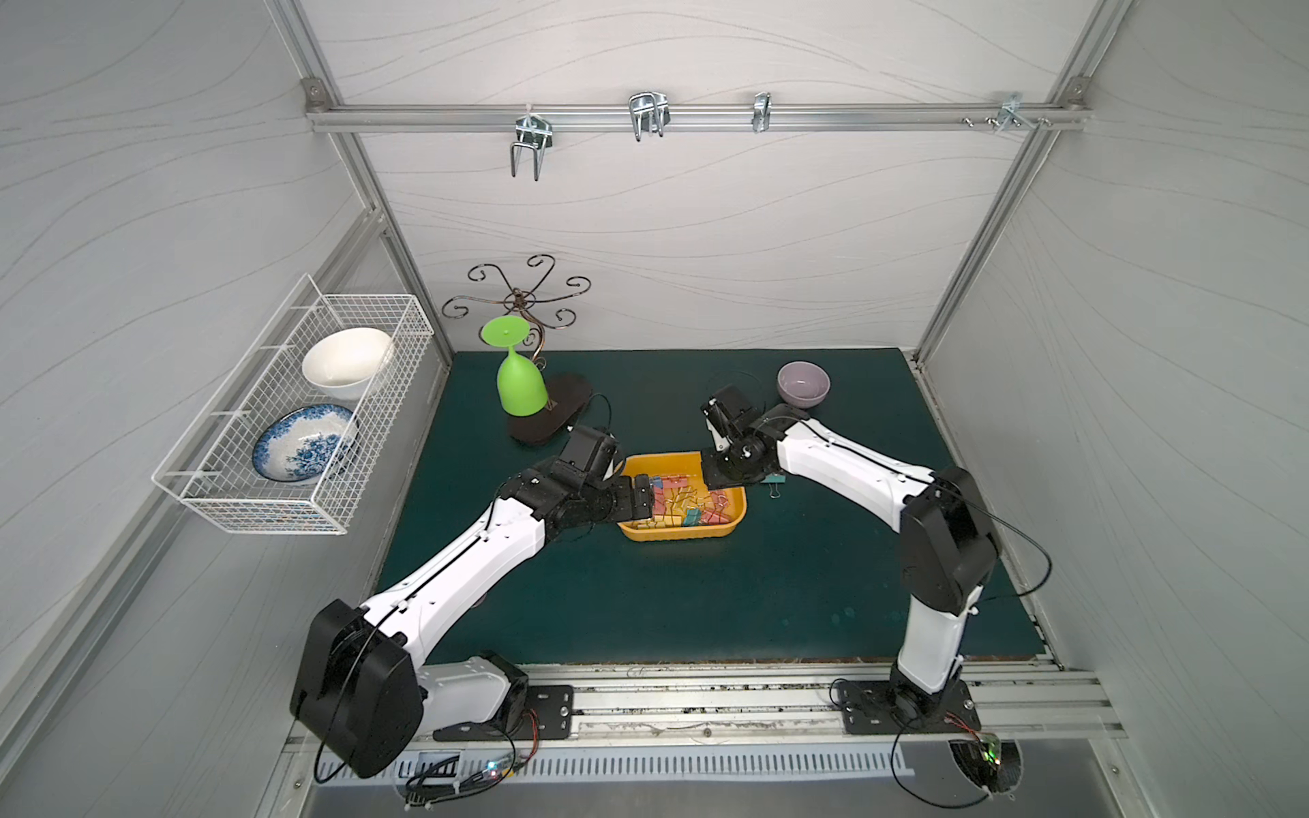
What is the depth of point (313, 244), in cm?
79.1
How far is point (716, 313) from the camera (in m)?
1.197
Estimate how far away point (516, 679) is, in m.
0.646
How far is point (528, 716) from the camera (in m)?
0.738
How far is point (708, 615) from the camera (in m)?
0.850
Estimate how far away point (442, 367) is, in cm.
123.5
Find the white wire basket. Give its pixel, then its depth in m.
(304, 424), 0.655 m
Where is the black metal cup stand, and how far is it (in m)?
(567, 394), 1.139 m
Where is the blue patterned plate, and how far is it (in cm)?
(298, 442), 65.9 cm
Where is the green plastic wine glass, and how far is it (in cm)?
(523, 390), 87.0 cm
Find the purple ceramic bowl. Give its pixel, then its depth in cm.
(802, 384), 114.9 cm
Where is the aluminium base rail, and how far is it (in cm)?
(712, 709), 76.0 cm
